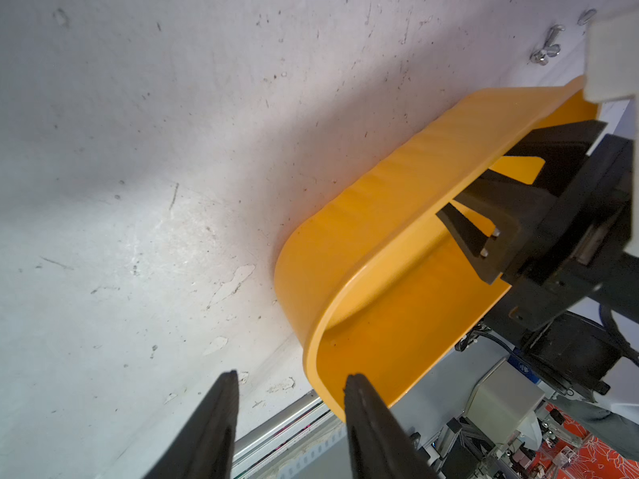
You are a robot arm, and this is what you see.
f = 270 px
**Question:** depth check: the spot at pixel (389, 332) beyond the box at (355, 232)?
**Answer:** Yes

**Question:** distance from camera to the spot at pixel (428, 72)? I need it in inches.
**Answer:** 7.1 in

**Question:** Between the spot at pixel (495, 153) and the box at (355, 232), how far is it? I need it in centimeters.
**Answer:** 7.7 cm

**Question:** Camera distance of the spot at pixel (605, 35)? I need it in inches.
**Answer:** 3.7 in

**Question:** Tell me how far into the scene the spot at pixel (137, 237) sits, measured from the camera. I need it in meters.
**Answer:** 0.122 m

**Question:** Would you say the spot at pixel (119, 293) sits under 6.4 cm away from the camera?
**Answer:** No

